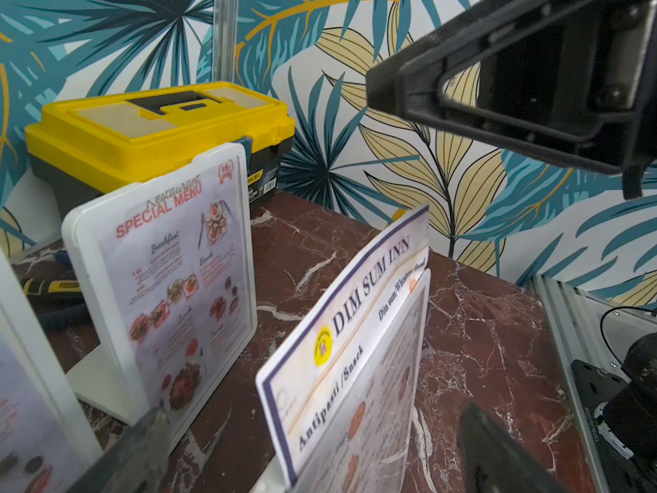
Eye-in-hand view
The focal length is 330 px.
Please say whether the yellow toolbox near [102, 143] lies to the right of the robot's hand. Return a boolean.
false
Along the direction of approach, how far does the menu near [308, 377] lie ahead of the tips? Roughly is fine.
16 mm
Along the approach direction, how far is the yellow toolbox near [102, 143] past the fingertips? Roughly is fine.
280 mm
